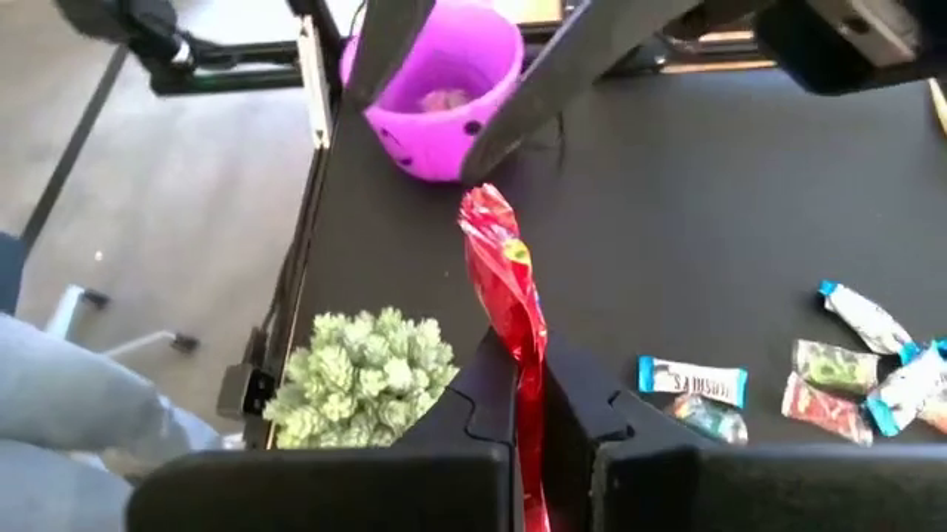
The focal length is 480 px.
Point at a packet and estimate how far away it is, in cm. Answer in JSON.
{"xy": [810, 407], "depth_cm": 40.9}
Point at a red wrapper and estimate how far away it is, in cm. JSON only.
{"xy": [497, 253], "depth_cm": 9.2}
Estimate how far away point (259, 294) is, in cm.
142.2
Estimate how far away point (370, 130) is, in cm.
61.0
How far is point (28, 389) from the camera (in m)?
0.66
